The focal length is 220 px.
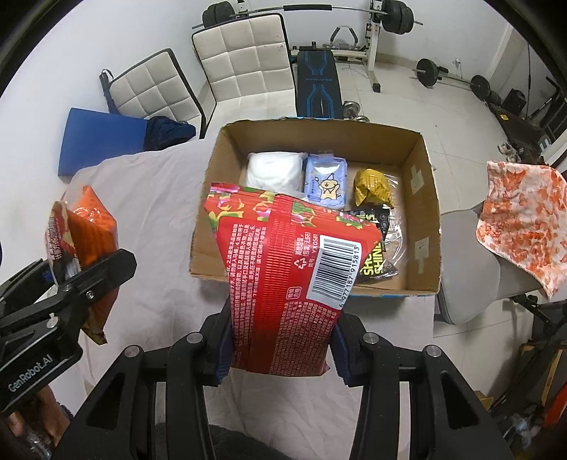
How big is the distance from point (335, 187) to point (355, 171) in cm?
6.7

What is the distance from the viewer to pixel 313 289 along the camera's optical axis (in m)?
0.083

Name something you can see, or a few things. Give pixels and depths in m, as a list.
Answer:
- blue cartoon pack (326,182): 0.365 m
- white soft pack (274,172): 0.341 m
- yellow packet (372,186): 0.315 m
- cardboard box (423,198): 0.285 m
- red bag (283,283): 0.083 m

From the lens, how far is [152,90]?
0.703 meters

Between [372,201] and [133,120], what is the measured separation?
105.1cm

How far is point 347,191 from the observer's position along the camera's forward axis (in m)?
0.375

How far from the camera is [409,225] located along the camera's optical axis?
334 millimetres

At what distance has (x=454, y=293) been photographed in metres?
0.557

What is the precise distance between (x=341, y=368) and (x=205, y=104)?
3.908ft

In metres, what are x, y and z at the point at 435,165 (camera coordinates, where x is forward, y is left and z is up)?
(1.117, -1.009, 0.488)

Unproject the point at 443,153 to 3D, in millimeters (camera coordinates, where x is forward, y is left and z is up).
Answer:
(1130, -1131, 606)

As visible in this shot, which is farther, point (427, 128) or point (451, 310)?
point (427, 128)

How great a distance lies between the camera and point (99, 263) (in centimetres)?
8.4

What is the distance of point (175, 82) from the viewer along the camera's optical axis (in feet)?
2.313

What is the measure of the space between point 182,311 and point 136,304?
128mm

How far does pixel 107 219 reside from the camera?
0.090 metres

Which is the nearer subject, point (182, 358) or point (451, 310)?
point (182, 358)

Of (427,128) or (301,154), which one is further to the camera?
(427,128)
